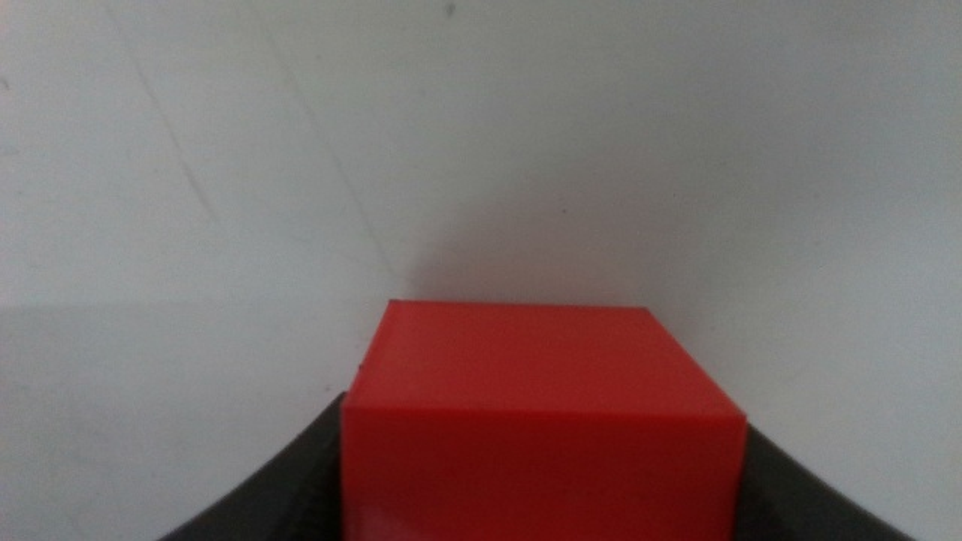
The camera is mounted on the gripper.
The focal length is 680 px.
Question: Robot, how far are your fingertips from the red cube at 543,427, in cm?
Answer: 3.3 centimetres.

